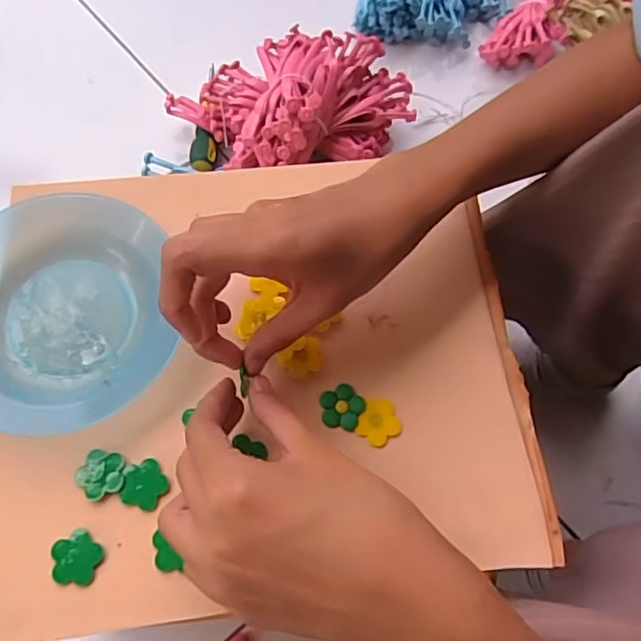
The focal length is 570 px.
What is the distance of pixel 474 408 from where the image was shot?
0.317 metres

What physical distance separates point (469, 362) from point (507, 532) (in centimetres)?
8.6

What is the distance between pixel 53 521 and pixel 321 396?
144mm

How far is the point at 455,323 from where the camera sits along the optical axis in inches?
12.91

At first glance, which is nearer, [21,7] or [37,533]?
[37,533]

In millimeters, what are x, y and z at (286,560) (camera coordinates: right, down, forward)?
(-13, 85, 211)

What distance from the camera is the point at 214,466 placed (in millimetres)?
221

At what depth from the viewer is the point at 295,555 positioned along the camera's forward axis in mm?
210

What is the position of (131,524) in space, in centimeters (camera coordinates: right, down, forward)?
(-9.2, 9.8, 28.0)

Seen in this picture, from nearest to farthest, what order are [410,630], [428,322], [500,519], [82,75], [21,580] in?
[410,630], [21,580], [500,519], [428,322], [82,75]

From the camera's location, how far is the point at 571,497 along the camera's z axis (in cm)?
54.7

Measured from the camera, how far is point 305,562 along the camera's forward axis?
0.210 meters

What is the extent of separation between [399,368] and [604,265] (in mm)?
125

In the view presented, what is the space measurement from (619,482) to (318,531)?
448 mm

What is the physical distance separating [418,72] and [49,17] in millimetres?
477

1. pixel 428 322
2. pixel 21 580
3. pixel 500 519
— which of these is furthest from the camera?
pixel 428 322

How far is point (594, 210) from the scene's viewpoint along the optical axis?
0.319m

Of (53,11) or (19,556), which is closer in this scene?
(19,556)

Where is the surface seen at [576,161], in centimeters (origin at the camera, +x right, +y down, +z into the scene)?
(13.2, -8.3, 29.8)

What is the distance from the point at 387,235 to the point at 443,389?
0.351 ft

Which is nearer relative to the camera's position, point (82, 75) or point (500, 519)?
point (500, 519)

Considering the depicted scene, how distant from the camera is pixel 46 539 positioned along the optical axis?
27.3 centimetres

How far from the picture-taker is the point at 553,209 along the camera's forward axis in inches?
12.79
